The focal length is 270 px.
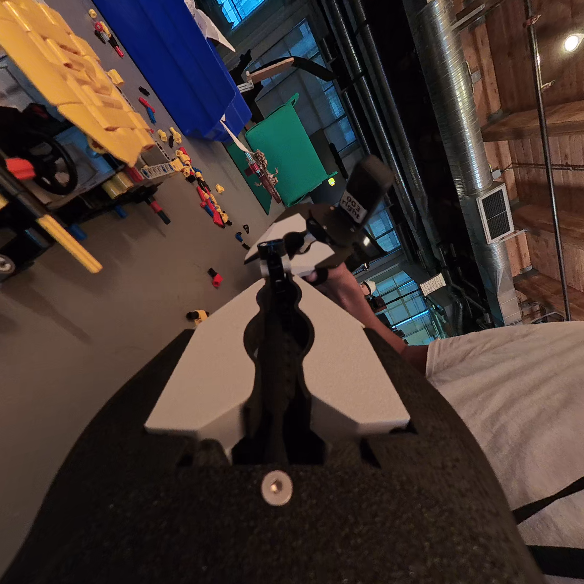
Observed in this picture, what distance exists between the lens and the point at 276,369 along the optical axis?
0.251m

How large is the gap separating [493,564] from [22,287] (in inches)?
6.53

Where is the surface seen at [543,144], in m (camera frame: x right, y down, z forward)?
(2.220, -1.308, 2.507)

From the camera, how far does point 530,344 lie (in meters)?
0.352

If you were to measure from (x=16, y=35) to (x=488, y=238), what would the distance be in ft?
14.677

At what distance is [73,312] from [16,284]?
0.023 m

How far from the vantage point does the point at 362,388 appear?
7.3 centimetres

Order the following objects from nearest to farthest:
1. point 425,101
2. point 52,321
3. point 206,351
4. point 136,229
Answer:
point 206,351
point 52,321
point 136,229
point 425,101

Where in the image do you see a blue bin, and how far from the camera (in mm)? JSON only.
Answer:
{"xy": [171, 56], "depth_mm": 376}

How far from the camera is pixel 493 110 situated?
142.10 inches

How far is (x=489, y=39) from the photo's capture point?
3.263 metres

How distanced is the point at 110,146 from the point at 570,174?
180.97 inches

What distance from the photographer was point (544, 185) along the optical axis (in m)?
3.555

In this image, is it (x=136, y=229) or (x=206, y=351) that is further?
(x=136, y=229)

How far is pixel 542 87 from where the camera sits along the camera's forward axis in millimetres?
2358

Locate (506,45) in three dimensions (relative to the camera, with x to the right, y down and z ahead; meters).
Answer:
(2.325, -2.679, 3.103)

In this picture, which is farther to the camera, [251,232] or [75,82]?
[251,232]

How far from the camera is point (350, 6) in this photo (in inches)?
176.51
